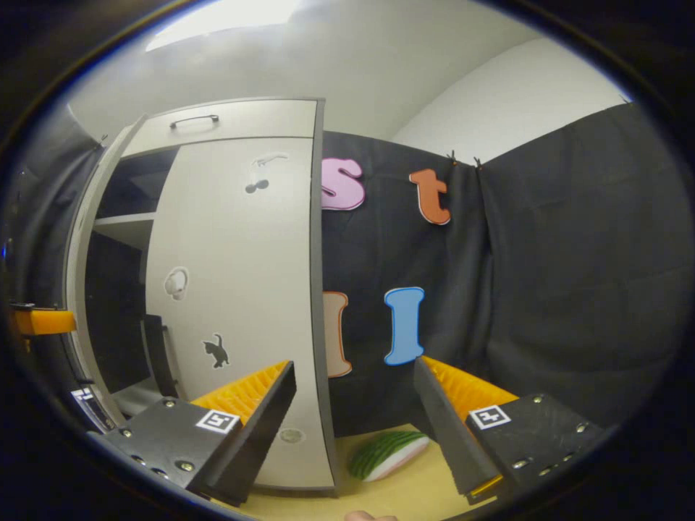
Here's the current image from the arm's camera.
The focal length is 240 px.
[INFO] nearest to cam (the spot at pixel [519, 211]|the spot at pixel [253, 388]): spot at pixel [253, 388]
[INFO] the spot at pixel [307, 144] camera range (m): 0.355
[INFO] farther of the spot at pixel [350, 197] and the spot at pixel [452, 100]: spot at pixel [452, 100]
